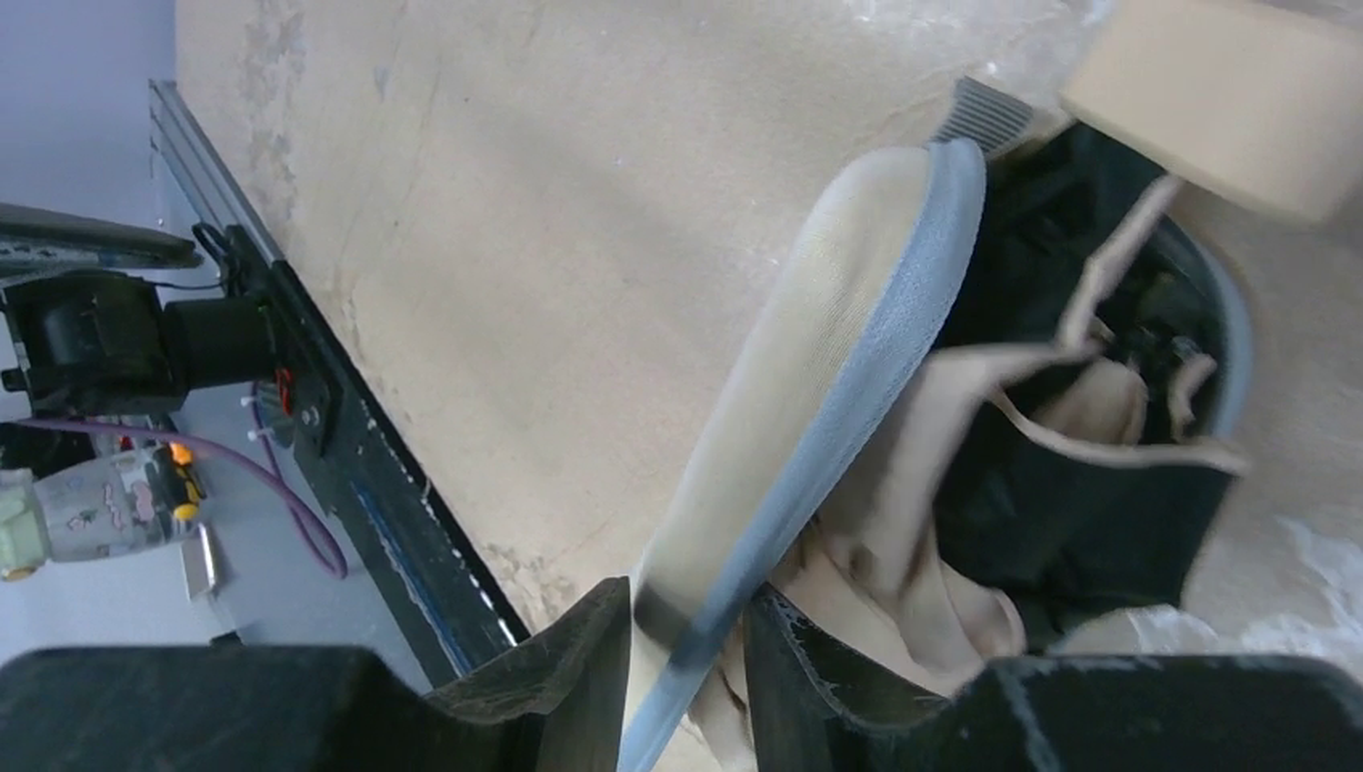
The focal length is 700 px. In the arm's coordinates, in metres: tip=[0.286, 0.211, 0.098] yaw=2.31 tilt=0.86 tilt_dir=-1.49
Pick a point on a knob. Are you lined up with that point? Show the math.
Knob: pixel (1238, 97)
Going straight down, the gripper lands at: (682, 568)
Error right in the picture ≈ 0.077 m
Error up in the picture ≈ 0.088 m
Picture right, in the arm's axes = (cos(yaw), sin(yaw)) = (cos(2.31), sin(2.31)) = (-0.674, 0.739)
Picture up, in the arm's axes = (-sin(yaw), cos(yaw)) = (-0.739, -0.674)
Move = error right · picture right + error up · picture up = 0.077 · (-0.674, 0.739) + 0.088 · (-0.739, -0.674) = (-0.117, -0.002) m
Goal = tip + move = (0.286, 0.211) + (-0.117, -0.002) = (0.169, 0.209) m
Distance to move = √((-0.117)² + (-0.002)²) = 0.117 m
Lined up (within 0.02 m)? 0.117 ≥ 0.02, so no
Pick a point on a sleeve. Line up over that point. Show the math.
Sleeve: pixel (820, 322)
Going straight down, the gripper lands at: (682, 568)
Error right in the picture ≈ 0.033 m
Error up in the picture ≈ 0.055 m
Picture right, in the arm's axes = (cos(yaw), sin(yaw)) = (cos(2.31), sin(2.31)) = (-0.674, 0.739)
Picture up, in the arm's axes = (-sin(yaw), cos(yaw)) = (-0.739, -0.674)
Move = error right · picture right + error up · picture up = 0.033 · (-0.674, 0.739) + 0.055 · (-0.739, -0.674) = (-0.063, -0.013) m
Goal = tip + move = (0.286, 0.211) + (-0.063, -0.013) = (0.223, 0.198) m
Distance to move = √((-0.063)² + (-0.013)²) = 0.064 m
Lined up before moving (within 0.02 m)? 0.064 ≥ 0.02, so no
